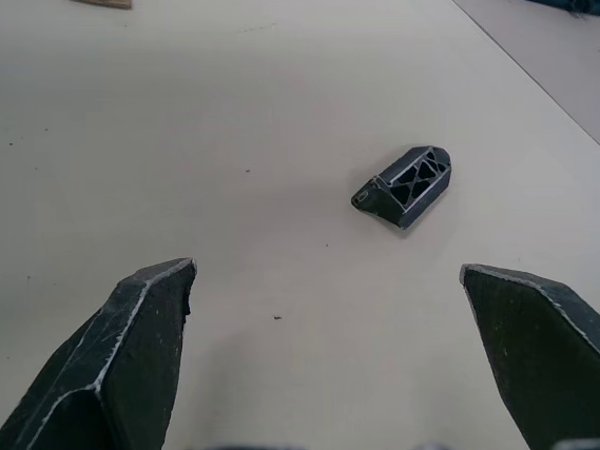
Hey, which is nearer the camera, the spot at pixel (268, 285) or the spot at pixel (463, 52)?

the spot at pixel (268, 285)

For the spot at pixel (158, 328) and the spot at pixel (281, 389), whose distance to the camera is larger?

the spot at pixel (281, 389)

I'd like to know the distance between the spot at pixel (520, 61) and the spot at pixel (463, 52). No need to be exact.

0.06m

